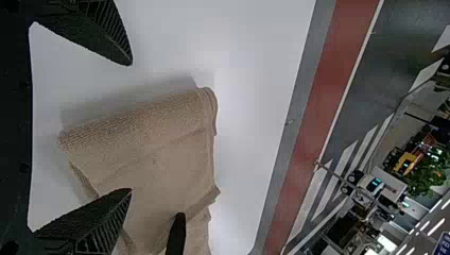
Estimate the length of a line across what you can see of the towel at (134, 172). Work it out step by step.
True size ≈ 21.1 cm
Edge pixels: (77, 174), (212, 171)
Apparent size = √((212 - 77)² + (174 - 171)²) = 135 px
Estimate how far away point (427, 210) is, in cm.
972.5
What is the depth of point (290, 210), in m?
3.900
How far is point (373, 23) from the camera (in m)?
2.438
